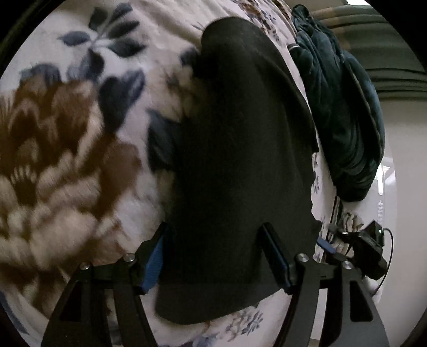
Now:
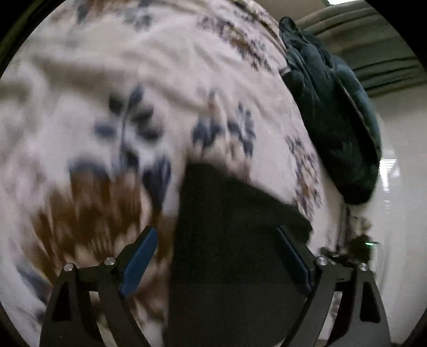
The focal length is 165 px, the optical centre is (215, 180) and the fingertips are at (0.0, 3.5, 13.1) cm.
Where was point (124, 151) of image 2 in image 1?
[89, 59]
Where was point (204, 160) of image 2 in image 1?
[192, 85]
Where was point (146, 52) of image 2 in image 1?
out of view
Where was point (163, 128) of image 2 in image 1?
[146, 41]
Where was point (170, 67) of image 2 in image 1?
[169, 0]
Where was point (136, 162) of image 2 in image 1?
[99, 69]
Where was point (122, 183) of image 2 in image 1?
[74, 87]
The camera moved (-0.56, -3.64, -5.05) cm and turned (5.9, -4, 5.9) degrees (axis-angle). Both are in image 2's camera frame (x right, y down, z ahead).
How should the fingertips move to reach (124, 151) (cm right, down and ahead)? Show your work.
Same point in image 1: (89, 59)
Lens distortion: too large to triangulate
Depth: about 11.5 cm
Right of the camera: about -7.3 cm
Down from the camera: about -2.3 cm
From the fingertips = (right, down, depth) - fingertips = (-7.3, -2.3, 11.5) - (0.0, 3.5, 13.1) = (-7.3, -5.8, -1.6) cm
Between the fingers? no
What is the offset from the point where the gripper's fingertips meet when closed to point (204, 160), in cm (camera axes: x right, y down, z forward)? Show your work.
Same point in image 1: (192, 85)
Lens distortion: too large to triangulate
Depth: about 17.2 cm
Right of the camera = (x - centre x) * depth / focal length = (204 - 215) * 17.2 / 165 = -1.1 cm
Down from the camera = (y - centre y) * depth / focal length = (160 - 180) * 17.2 / 165 = -2.1 cm
From the fingertips = (right, down, depth) - fingertips = (-1.1, -2.1, 17.2) - (0.0, 3.5, 13.1) = (-1.1, -5.6, 4.1) cm
Between the fingers? no
